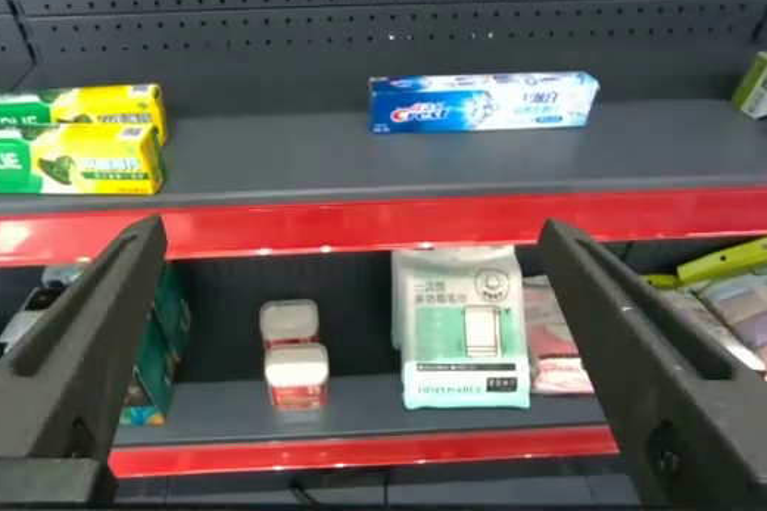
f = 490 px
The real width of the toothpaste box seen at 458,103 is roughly 0.047 metres.
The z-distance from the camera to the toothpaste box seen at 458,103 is 0.427 metres.
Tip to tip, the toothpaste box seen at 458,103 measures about 0.190 metres.
